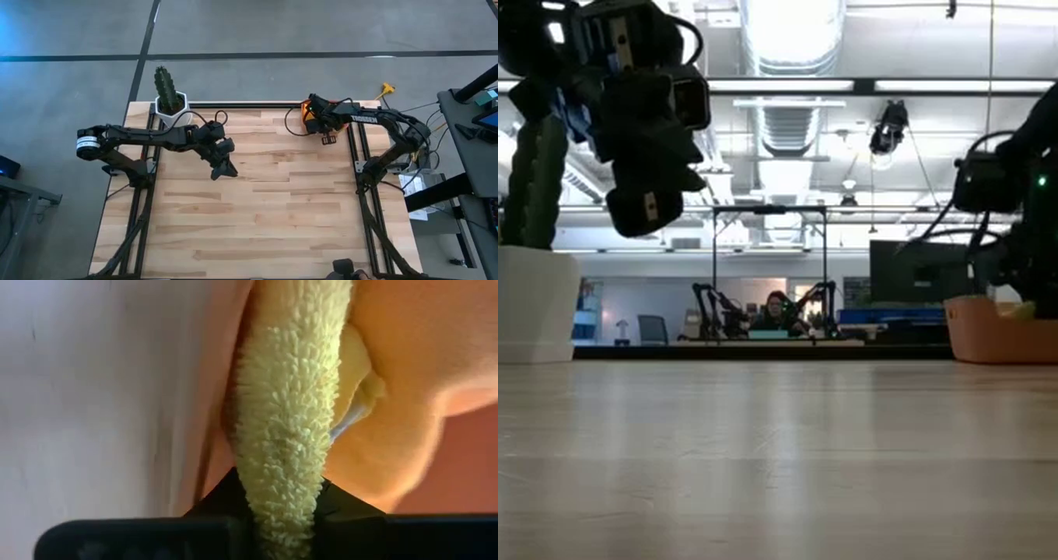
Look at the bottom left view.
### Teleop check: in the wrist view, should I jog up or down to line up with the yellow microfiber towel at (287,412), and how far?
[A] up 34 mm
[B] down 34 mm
A

